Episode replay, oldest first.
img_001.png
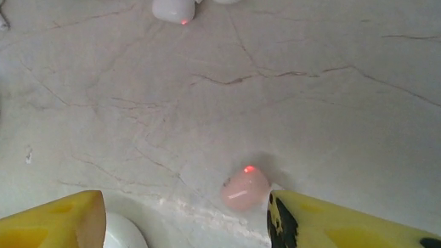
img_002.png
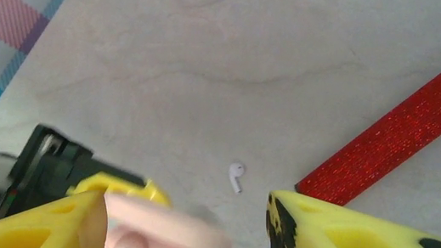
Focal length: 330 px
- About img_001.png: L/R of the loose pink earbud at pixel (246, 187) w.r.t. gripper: right
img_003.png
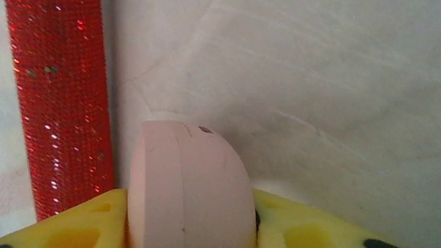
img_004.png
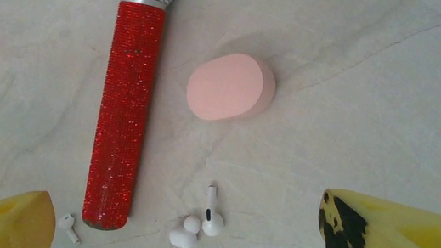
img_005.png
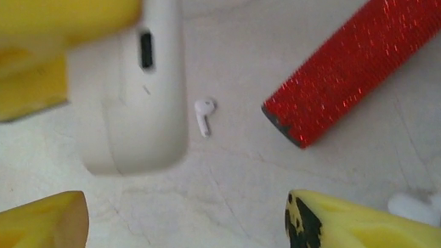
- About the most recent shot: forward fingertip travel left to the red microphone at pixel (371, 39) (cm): 10.9
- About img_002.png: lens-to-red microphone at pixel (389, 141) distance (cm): 28.7
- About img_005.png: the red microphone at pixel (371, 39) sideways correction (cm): right 10.5
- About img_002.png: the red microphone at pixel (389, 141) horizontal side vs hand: right
